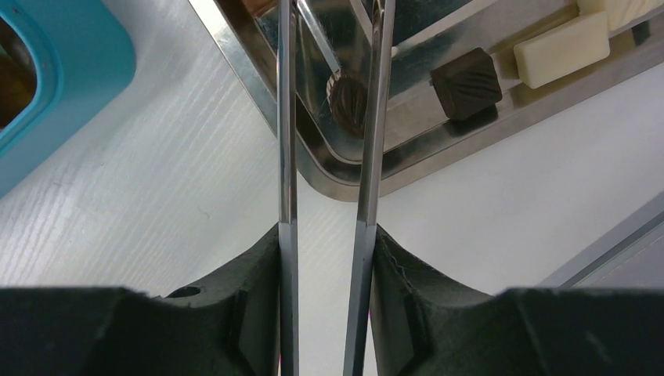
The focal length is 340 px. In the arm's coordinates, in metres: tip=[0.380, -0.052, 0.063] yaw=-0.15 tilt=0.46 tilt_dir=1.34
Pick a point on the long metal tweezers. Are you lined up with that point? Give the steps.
Long metal tweezers: at (358, 309)
Spot straight below the gripper: (324, 186)
Offset right in the picture ≈ 0.010 m
Offset up in the picture ≈ -0.006 m
Picture right, in the arm's axes = (cos(yaw), sin(yaw)) = (cos(-0.15), sin(-0.15)) = (0.989, -0.149)
Picture up, in the arm's axes = (-sin(yaw), cos(yaw)) = (0.149, 0.989)
Move = offset right * picture right + offset up * picture up = 0.010 * (0.989, -0.149) + (-0.006) * (0.149, 0.989) = (0.009, -0.007) m
New position = tip + move = (0.380, -0.052) + (0.009, -0.007) = (0.389, -0.059) m
Distance to move = sqrt(0.009^2 + (-0.007)^2) = 0.011 m
Lined up (within 0.02 m)? 0.011 < 0.02, so yes
